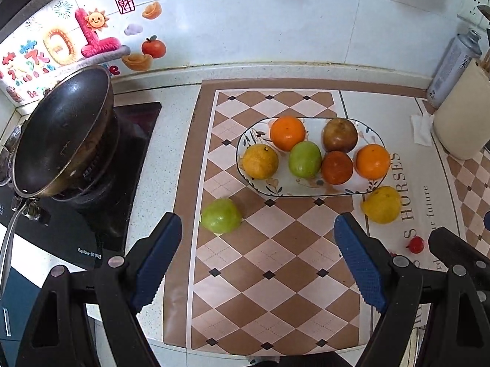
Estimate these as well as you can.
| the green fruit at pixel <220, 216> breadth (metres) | 0.058 |
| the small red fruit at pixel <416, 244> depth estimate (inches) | 11.6 |
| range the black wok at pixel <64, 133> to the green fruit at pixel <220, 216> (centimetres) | 43.1 |
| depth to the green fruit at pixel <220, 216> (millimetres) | 318 |
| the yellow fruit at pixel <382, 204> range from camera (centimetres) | 30.4 |
